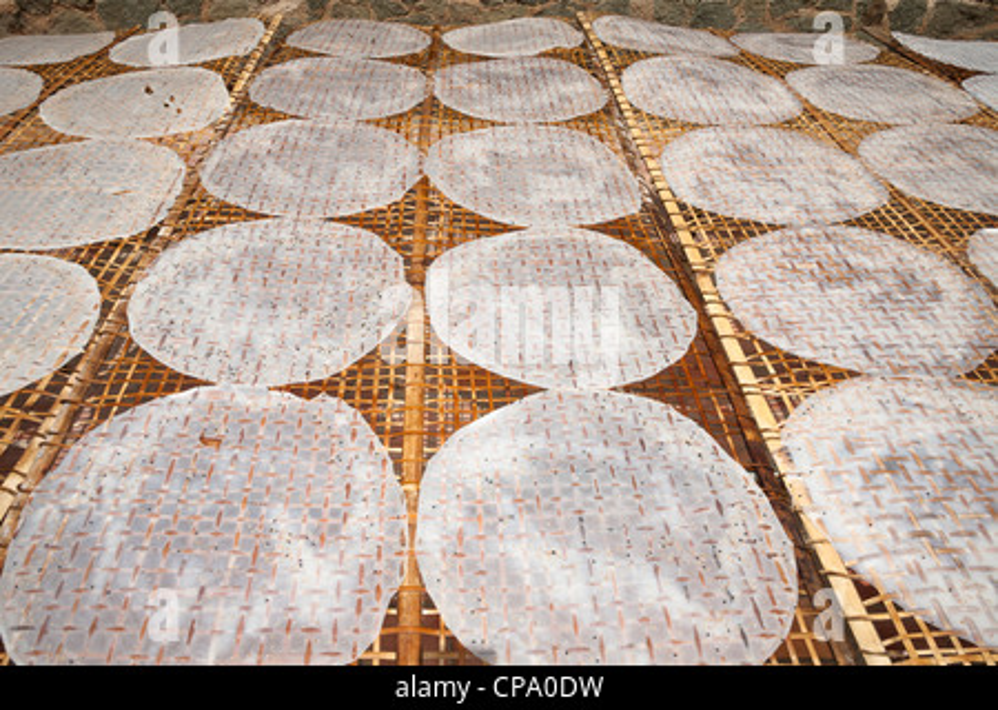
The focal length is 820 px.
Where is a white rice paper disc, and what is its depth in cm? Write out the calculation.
Position in the image: (599, 538)
Endpoints: (422, 498), (795, 582)
Apparent size = √((795 - 422)² + (582 - 498)²) = 382 px
Actual size ≈ 49.0 cm
Depth = focal length · actual size / apparent size = 820 · 49.0 / 382 = 105.2 cm
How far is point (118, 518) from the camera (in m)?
1.045
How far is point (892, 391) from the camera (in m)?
1.263
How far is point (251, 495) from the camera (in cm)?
108.3
